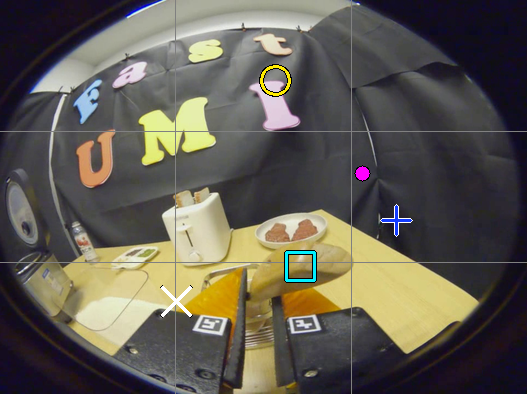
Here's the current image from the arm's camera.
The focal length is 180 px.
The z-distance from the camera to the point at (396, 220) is 70.6 centimeters.
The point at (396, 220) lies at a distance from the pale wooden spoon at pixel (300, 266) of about 92.4 centimeters.
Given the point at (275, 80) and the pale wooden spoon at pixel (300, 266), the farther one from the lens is the point at (275, 80).
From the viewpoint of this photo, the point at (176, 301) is 25.6 centimeters away.
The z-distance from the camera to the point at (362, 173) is 76.7 centimeters.
